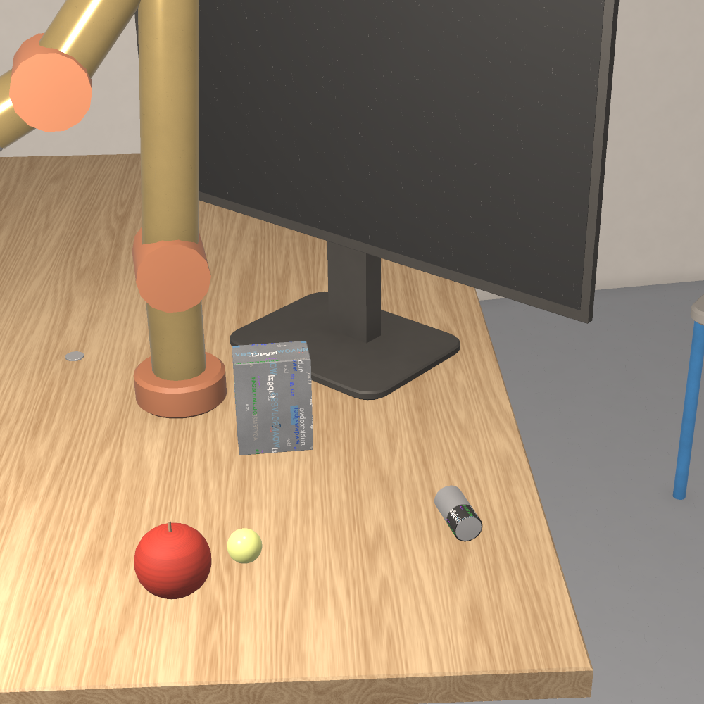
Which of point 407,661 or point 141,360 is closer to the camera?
point 407,661

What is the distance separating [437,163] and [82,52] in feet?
1.148

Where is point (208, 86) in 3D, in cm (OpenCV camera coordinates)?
(-15.9, -29.4, 141.4)

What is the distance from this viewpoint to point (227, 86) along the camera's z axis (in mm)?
1394

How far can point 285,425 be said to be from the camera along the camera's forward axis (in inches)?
47.84

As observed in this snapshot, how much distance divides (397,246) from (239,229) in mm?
476

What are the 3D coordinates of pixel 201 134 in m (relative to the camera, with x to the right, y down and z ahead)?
(-0.170, -0.246, 1.450)

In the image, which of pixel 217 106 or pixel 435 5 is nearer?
pixel 435 5

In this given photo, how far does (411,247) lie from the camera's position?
1302 mm

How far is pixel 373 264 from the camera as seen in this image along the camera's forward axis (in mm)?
1378

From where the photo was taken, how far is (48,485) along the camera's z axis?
1.182 metres

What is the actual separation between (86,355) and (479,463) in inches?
18.63

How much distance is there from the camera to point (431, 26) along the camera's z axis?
118.7cm

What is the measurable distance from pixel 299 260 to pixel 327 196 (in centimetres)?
29.5

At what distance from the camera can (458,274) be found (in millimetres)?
1275

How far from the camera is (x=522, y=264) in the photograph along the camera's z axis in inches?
47.91

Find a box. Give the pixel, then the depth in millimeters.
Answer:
[273, 397], 1199 millimeters

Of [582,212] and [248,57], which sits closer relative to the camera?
[582,212]

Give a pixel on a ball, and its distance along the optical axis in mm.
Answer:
(244,545), 1055 mm
